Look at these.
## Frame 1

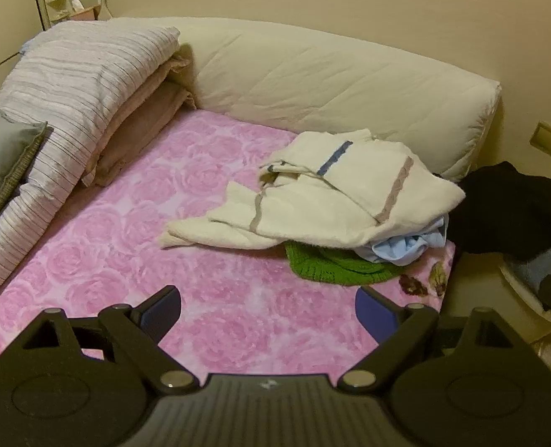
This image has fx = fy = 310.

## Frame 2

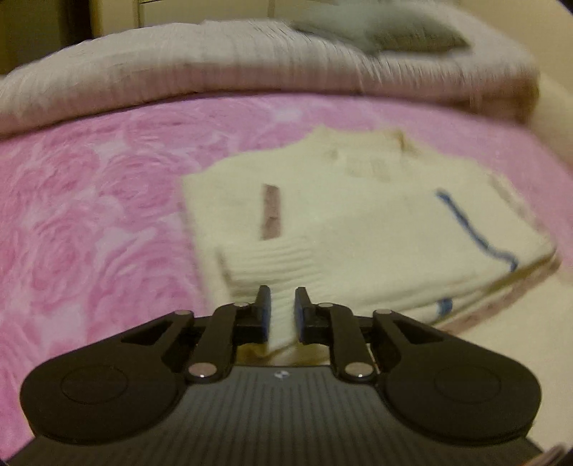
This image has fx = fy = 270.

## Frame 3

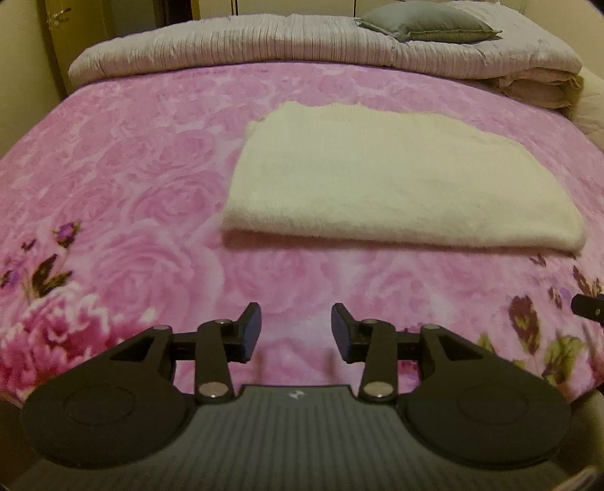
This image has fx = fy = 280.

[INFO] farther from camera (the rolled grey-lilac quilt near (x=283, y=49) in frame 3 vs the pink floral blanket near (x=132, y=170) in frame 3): the rolled grey-lilac quilt
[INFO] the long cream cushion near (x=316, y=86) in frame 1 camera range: 73 cm
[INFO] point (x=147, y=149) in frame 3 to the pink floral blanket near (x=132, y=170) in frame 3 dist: 5 cm
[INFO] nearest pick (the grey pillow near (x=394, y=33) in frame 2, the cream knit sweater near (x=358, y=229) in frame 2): the cream knit sweater
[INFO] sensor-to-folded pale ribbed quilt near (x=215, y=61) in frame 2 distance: 34 cm
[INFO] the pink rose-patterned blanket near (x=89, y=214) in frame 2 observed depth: 20 cm
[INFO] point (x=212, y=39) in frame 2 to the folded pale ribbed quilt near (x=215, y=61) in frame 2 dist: 6 cm
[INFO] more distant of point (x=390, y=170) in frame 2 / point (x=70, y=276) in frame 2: point (x=390, y=170) in frame 2
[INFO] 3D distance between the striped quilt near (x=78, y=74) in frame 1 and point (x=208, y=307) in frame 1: 65 cm
